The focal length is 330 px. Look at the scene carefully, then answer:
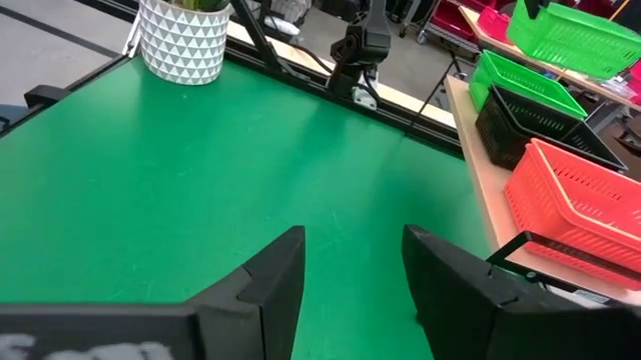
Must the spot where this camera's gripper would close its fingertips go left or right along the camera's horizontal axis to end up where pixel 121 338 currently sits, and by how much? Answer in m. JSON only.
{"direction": "left", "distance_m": 0.033}

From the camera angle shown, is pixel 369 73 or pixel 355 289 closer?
pixel 355 289

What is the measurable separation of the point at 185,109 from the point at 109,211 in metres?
0.21

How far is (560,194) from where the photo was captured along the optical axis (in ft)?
0.88

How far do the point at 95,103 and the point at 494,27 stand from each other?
8.441 feet

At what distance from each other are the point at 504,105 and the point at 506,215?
14.3cm

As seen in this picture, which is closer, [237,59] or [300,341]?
[300,341]

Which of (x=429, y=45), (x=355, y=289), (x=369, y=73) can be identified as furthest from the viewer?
(x=429, y=45)

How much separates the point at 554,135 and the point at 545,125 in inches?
0.92

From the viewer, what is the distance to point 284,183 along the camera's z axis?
18.03 inches

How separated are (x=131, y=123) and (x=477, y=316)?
19.06 inches

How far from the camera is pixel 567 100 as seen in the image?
0.48 m

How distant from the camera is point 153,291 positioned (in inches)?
11.81

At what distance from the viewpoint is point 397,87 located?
3108mm

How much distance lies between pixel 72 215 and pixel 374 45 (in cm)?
50.8

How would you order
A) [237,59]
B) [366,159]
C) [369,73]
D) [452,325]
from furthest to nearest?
[369,73]
[237,59]
[366,159]
[452,325]

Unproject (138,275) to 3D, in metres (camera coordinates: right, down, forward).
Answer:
(-0.174, 0.087, 0.305)

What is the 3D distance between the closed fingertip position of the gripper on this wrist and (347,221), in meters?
0.34

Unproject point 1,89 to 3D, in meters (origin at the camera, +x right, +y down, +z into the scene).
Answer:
(-1.485, -0.435, 1.493)

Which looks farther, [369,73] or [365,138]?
[369,73]

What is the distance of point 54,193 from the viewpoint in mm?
332

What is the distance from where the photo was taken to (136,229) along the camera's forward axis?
13.23 inches

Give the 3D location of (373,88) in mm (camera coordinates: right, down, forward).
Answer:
(106, -201, 686)

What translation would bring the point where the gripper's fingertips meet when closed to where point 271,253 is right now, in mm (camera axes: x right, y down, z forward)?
(-23, -1, -28)

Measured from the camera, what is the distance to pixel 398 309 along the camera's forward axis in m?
0.38

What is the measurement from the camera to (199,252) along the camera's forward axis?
1.127 ft

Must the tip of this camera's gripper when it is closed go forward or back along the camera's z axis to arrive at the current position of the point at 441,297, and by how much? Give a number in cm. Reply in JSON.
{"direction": "back", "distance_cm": 3.0}
